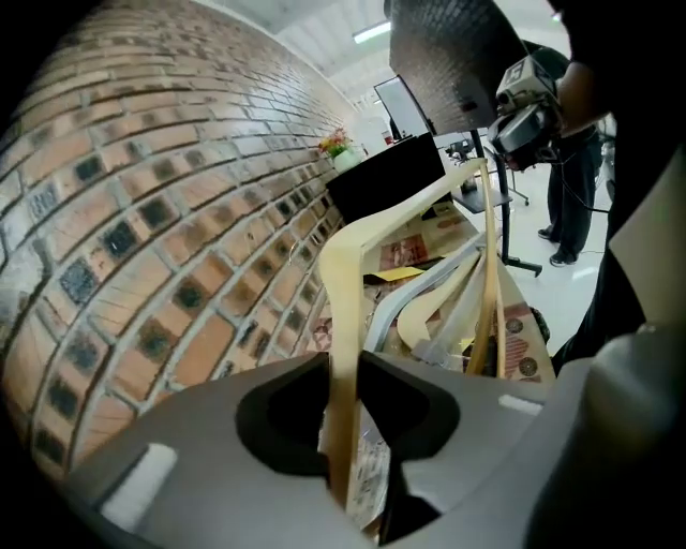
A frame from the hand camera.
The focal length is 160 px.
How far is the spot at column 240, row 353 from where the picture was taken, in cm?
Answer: 21.5 cm
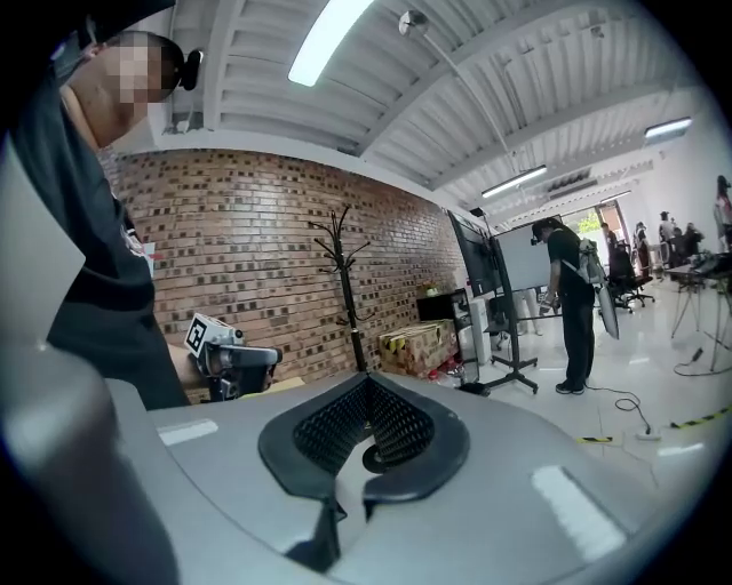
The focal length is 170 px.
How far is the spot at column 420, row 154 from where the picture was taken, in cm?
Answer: 200.6 cm
